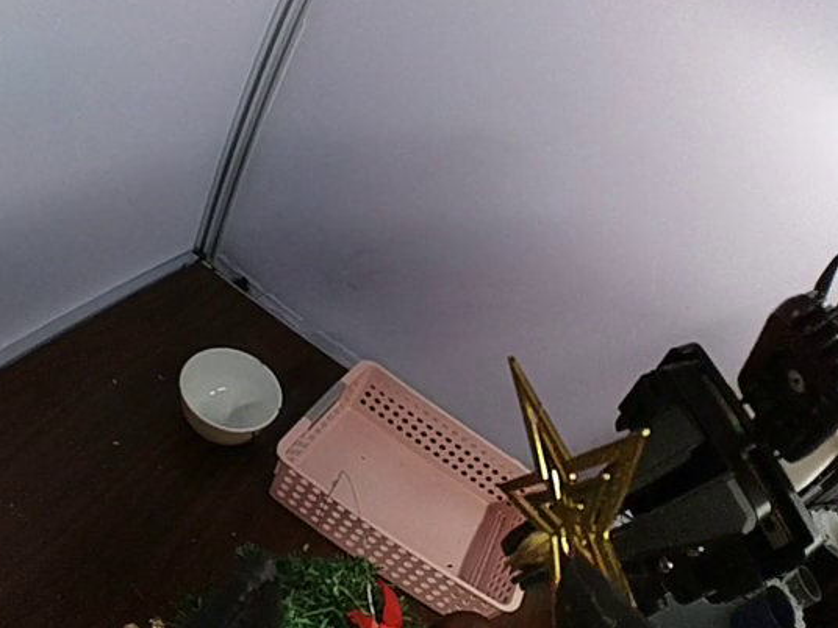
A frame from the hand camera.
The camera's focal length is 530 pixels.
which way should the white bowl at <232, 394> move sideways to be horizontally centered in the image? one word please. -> right
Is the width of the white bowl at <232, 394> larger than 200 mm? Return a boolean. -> False
